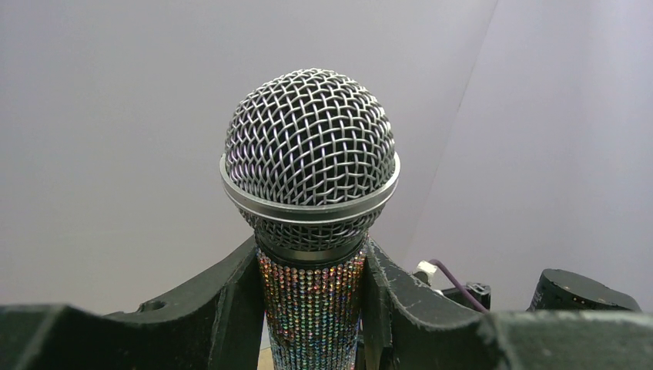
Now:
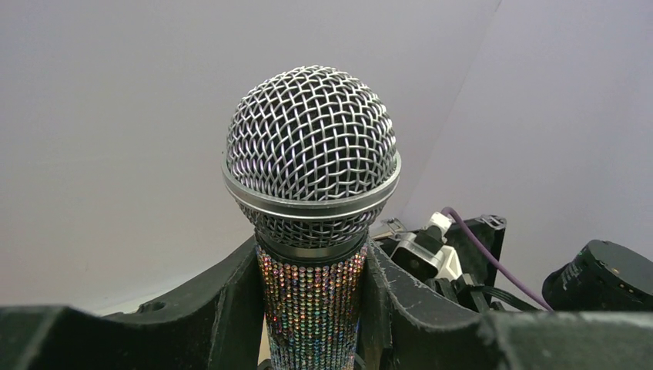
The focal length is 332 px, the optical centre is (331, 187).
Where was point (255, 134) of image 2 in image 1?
moved
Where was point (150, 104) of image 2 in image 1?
[175, 198]
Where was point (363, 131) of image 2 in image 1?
moved
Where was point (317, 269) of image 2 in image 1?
moved
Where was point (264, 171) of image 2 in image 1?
moved
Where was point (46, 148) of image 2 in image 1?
[81, 236]
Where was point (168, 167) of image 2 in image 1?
[180, 255]
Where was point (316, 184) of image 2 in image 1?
moved
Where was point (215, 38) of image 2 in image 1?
hidden
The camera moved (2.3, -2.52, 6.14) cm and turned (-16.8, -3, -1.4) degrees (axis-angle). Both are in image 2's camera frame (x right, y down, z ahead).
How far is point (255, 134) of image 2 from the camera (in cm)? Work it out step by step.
In image 1: it moved, so can't triangulate
Depth ≈ 8.3 cm
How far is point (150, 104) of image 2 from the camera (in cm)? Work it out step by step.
In image 1: (175, 198)
Lens distortion: small
With the camera's turn undone = (175, 198) rotated by (16.8, 3, 1.4) degrees = (192, 96)
Parallax in x = 192 - 150 = 42 px
Pixels from centre = 192 - 331 = -139 px
Depth = (focal length × move right - pixels from centre × move ahead) / parallax = (332 × 2.3 - (-139) × 6.14) / 42 = (763.6 - (-853.46)) / 42 = 1617.06 / 42 = 38.5 cm
